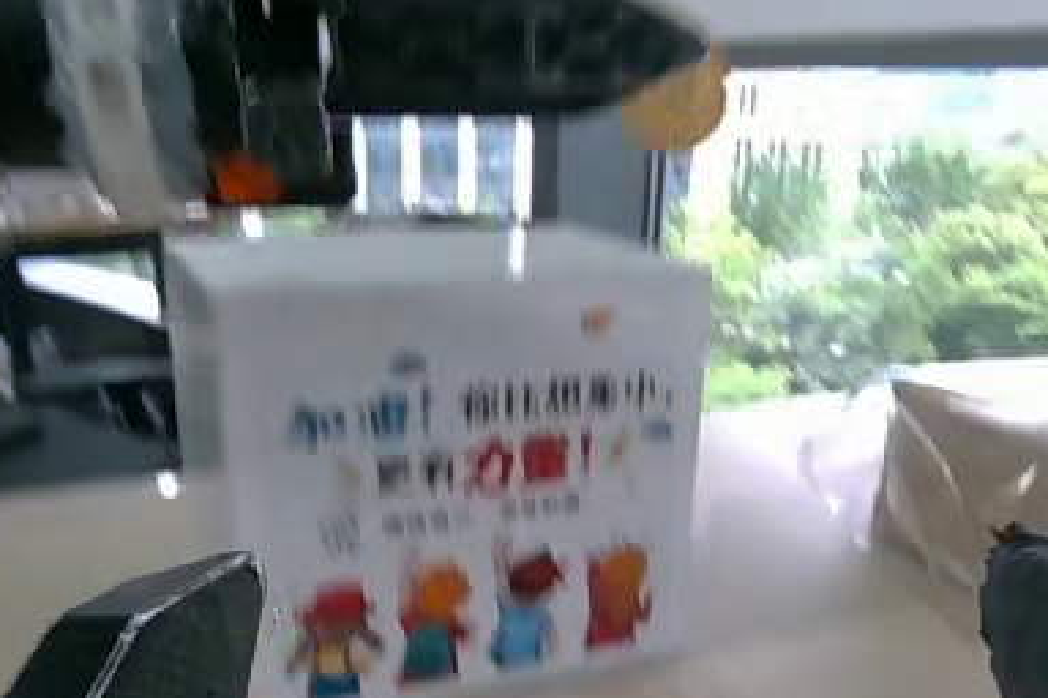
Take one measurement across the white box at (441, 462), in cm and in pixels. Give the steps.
Actual size ≈ 15.3 cm
Edges: (223, 486), (698, 435)
Size in the image = √((698 - 223)² + (486 - 435)²) = 478 px
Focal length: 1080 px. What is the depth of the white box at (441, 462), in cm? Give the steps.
Depth = focal length · actual size / size in the image = 1080 · 15.3 / 478 = 34.6 cm
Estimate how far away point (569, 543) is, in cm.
35.2
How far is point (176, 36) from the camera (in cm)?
18.8
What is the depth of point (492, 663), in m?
0.361
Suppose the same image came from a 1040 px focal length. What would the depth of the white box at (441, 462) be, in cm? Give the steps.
Depth = focal length · actual size / size in the image = 1040 · 15.3 / 478 = 33.3 cm
